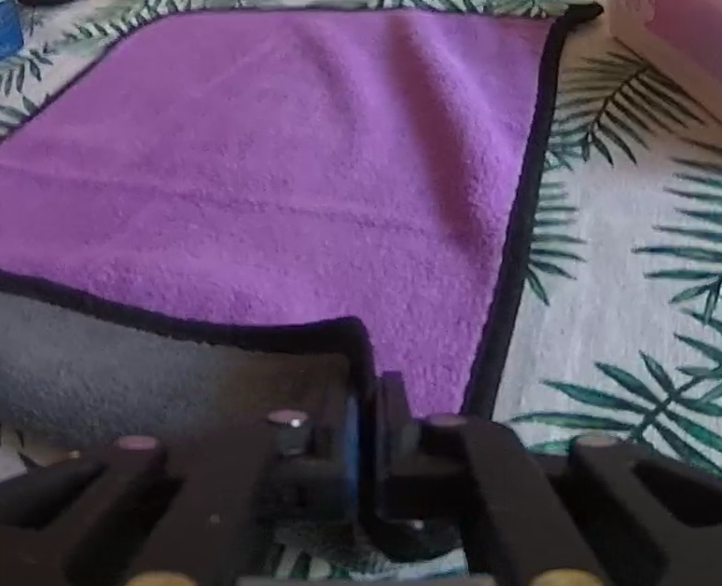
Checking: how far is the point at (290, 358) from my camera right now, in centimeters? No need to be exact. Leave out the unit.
18
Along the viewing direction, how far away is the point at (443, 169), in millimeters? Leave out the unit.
266
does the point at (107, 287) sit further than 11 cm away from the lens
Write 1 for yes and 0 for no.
1
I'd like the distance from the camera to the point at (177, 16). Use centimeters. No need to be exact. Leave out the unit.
43
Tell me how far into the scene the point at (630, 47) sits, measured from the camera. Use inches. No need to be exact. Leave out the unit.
13
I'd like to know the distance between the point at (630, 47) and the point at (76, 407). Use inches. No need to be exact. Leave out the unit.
12
